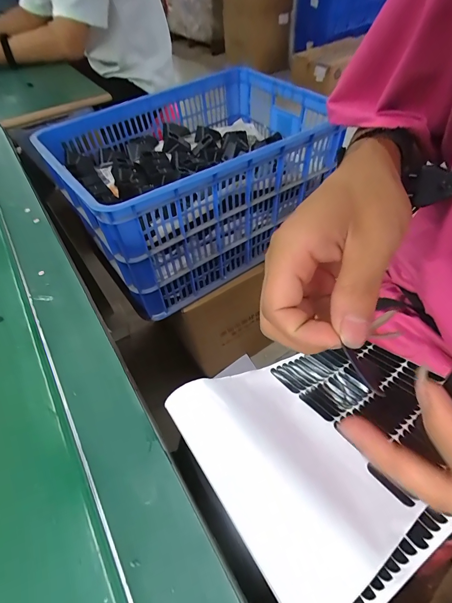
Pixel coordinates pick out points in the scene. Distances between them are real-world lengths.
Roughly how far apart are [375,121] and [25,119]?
2.414 ft

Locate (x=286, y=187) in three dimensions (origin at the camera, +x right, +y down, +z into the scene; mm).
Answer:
(135, -254, 701)

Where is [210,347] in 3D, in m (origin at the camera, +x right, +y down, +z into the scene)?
(-0.049, 0.147, 1.000)

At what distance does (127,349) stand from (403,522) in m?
1.050

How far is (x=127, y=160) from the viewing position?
2.410ft

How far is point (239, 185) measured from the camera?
626mm

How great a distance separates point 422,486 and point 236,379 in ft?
0.578

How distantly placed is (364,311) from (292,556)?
15.6 cm

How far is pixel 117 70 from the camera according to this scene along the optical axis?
1212 mm

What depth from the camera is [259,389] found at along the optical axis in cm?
29.4

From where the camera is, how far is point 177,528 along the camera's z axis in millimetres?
203

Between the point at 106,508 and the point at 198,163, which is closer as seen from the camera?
the point at 106,508

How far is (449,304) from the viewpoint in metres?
0.302

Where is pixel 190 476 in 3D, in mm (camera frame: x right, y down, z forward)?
(-29, 146, 262)

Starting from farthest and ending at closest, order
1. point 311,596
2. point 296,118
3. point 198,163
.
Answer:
1. point 296,118
2. point 198,163
3. point 311,596

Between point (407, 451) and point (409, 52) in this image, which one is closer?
point (407, 451)

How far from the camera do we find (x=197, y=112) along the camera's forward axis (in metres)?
0.850

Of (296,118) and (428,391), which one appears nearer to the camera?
(428,391)

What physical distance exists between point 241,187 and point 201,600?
609 millimetres

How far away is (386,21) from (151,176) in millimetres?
513

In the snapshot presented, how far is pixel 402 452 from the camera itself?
14.7 cm

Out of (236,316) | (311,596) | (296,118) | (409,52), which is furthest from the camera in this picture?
(236,316)

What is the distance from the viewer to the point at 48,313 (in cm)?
33.3
